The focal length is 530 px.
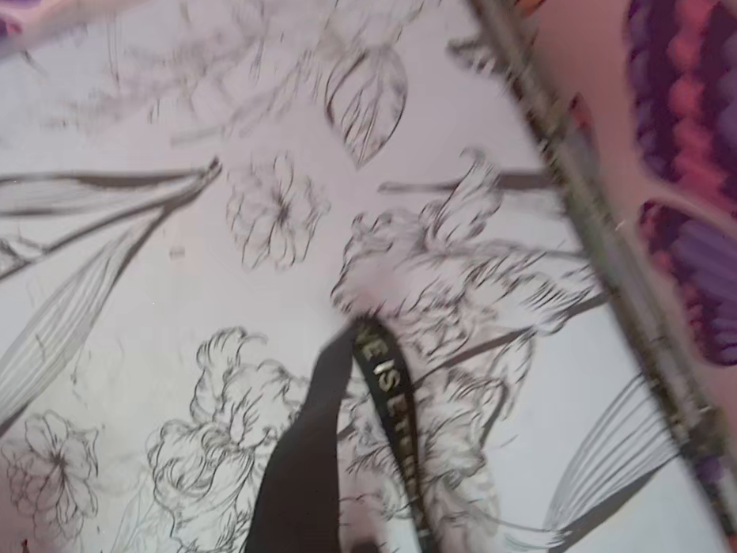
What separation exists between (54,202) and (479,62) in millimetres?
253

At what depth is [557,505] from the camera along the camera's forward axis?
10.00 inches

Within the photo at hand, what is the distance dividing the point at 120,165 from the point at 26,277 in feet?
0.267

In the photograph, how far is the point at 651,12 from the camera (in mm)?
268

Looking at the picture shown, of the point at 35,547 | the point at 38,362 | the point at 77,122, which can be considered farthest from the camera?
the point at 77,122

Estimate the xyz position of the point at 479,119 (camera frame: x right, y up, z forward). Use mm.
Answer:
(56, 77, 308)

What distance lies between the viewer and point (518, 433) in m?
0.263

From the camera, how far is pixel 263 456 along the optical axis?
0.849 ft

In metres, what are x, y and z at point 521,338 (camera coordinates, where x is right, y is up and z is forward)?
(0.073, -0.030, 0.276)

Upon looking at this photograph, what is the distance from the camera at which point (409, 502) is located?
0.252 metres

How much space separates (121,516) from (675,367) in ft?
1.007

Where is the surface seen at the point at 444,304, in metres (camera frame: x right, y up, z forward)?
(0.036, -0.015, 0.280)

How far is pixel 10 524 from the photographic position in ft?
0.807

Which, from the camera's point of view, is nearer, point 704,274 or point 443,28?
point 704,274

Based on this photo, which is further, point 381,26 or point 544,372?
point 381,26

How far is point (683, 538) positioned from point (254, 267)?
235 mm

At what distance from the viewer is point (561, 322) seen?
10.93 inches

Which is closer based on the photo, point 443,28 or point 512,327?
point 512,327

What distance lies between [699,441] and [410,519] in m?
0.165

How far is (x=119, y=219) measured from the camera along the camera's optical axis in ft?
0.964

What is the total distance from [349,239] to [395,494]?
12.4 cm

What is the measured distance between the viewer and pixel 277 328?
0.277 m

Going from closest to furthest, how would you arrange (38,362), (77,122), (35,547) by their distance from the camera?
(35,547), (38,362), (77,122)
